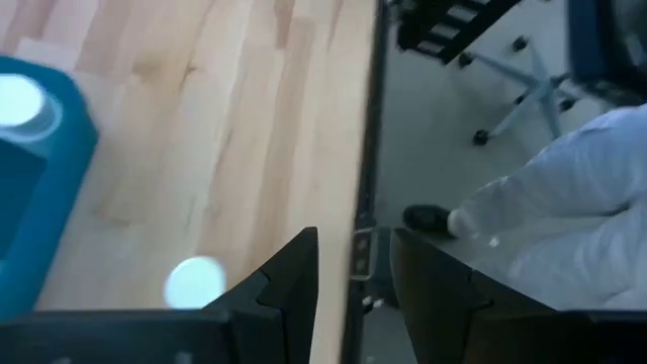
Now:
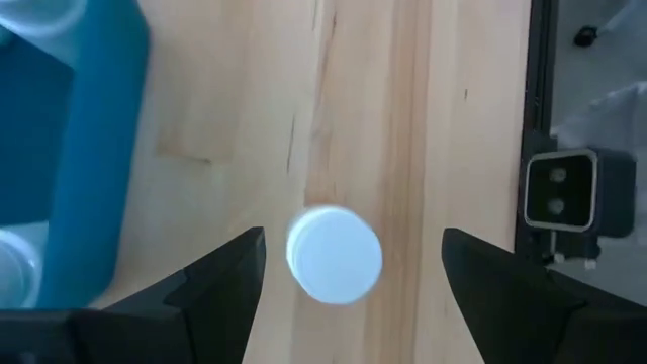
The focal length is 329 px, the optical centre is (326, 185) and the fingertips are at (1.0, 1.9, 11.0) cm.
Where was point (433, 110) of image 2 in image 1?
[292, 196]
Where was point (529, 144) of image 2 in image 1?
[358, 222]
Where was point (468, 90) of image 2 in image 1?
[318, 184]
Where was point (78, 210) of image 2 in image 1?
[25, 253]
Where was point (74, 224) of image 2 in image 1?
[19, 263]
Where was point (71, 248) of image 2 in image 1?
[13, 279]
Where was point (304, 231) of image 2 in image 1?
[176, 272]
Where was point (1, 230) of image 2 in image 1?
out of view
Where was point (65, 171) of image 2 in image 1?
[24, 227]
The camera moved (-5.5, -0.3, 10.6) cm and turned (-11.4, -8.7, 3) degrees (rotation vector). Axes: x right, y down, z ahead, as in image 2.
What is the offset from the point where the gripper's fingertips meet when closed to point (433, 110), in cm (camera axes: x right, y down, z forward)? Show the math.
Match in image 1: (292, 196)
Lens distortion: small
Without the rotation = (292, 196) rotated by (11.4, 8.7, -3) degrees = (341, 130)
Shift in x = 341 - 433 = -92 px
Pixels from centre = 341 - 326 = 15 px
Depth = (focal length * move right - pixels from centre * move ahead) / shift = (329 * (-5.5) - 15 * 10.6) / (-92) = (-1809.5 - 159) / (-92) = -1968.5 / (-92) = 21.4 cm
Right of the camera = (x - centre x) * depth / focal length = (433 - 326) * 21.4 / 329 = 7.0 cm
Down from the camera = (y - centre y) * depth / focal length = (110 - 185) * 21.4 / 329 = -4.9 cm
From the fingertips = (right, down, depth) - fingertips = (7.0, -4.9, 21.4) - (1.0, 1.9, 11.0) = (6.0, -6.8, 10.4) cm
Between the fingers? no
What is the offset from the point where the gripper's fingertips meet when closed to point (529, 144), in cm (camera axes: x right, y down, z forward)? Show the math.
Match in image 1: (358, 222)
Lens distortion: small
Without the rotation = (358, 222) rotated by (11.4, 8.7, -3) degrees = (410, 153)
Shift in x = 410 - 529 = -119 px
Pixels from centre = 410 - 326 = 84 px
Depth = (focal length * move right - pixels from centre * move ahead) / shift = (329 * (-5.5) - 84 * 10.6) / (-119) = (-1809.5 - 890.4) / (-119) = -2699.9 / (-119) = 22.7 cm
Right of the camera: about 14.2 cm
Down from the camera: about -2.9 cm
From the fingertips = (right, down, depth) - fingertips = (14.2, -2.9, 22.7) - (1.0, 1.9, 11.0) = (13.2, -4.8, 11.7) cm
Between the fingers? no
